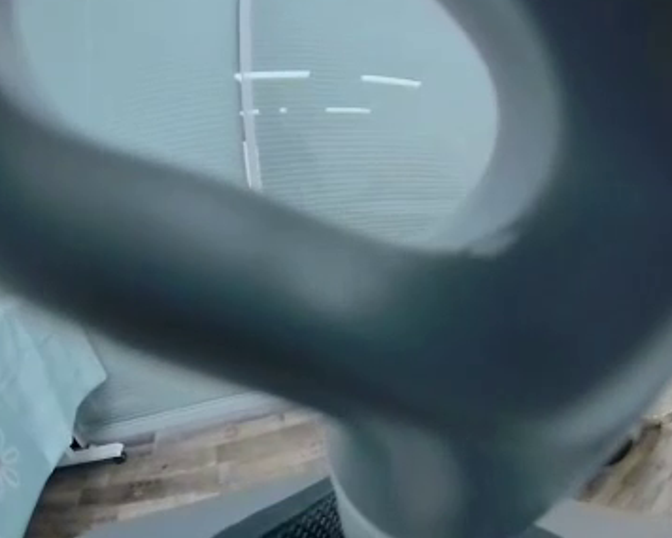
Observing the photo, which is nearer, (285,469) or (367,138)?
(285,469)

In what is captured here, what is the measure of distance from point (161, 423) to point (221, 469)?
1.419 ft

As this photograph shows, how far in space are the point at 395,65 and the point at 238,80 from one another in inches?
22.14

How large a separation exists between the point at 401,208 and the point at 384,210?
0.251 ft

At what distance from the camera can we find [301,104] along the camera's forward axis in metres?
0.971

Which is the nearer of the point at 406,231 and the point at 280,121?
the point at 280,121

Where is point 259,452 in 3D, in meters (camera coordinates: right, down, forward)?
(-0.320, 0.693, 0.956)

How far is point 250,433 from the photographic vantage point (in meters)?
1.057

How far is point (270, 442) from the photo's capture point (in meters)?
0.998

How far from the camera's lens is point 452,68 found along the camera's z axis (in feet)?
3.450

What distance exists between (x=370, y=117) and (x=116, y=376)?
143.6cm

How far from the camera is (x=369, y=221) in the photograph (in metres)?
1.158

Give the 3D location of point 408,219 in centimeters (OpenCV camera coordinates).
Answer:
(30.4, -21.5, 120.1)

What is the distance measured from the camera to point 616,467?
577mm

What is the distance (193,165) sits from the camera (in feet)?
3.061

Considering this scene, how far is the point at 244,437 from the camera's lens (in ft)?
3.408

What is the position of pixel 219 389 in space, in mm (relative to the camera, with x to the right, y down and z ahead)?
(-532, 516, 1168)

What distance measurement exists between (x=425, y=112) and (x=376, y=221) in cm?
49.2

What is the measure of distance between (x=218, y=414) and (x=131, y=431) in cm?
43.4

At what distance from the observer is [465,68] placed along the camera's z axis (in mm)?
1064
